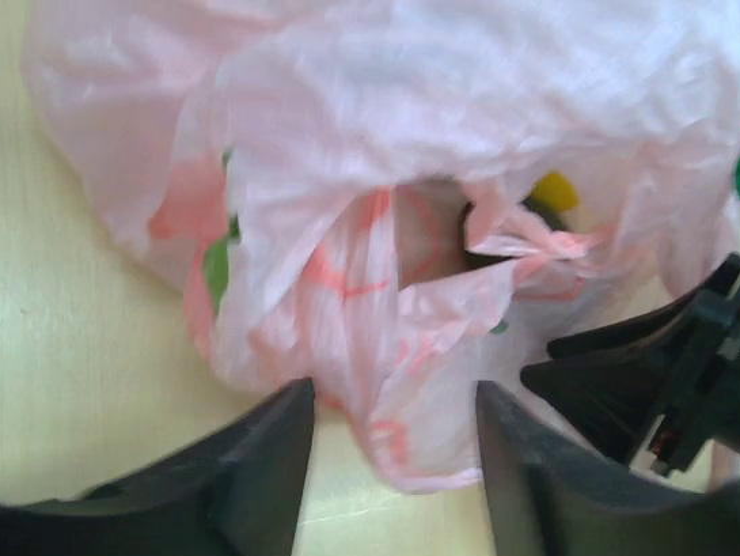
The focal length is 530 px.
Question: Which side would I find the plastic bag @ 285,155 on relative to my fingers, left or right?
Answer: Left.

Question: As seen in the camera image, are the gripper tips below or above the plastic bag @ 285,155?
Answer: Below.

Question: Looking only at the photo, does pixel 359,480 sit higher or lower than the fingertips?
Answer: Lower.

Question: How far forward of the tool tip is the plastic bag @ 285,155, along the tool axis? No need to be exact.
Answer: 4 centimetres.

